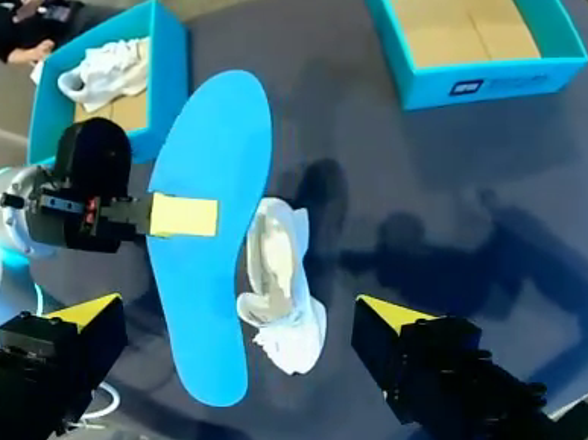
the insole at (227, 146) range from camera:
203 mm
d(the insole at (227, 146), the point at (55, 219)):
143 mm
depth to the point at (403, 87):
473 mm
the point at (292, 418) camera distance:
528 mm
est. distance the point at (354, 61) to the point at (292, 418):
676 mm
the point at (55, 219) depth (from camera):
191 mm
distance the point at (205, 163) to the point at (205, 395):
184 mm
